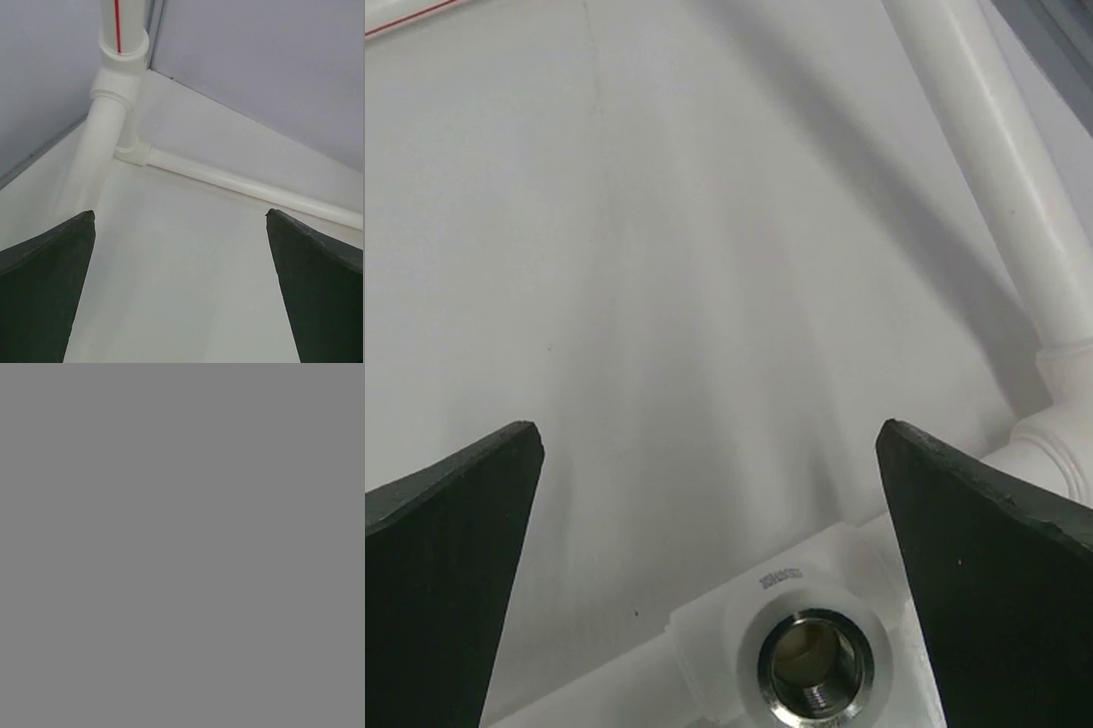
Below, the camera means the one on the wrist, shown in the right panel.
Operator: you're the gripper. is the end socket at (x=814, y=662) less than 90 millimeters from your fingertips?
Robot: Yes.
